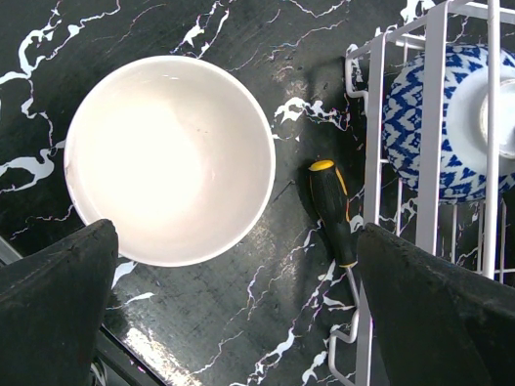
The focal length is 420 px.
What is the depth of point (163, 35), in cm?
29.2
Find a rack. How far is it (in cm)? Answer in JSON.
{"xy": [464, 6], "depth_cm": 23.4}
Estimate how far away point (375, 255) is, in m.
0.130
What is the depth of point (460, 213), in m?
0.381
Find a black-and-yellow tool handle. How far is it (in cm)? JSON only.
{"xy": [328, 193], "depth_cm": 31.1}
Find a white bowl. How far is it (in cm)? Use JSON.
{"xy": [171, 160], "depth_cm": 28.5}
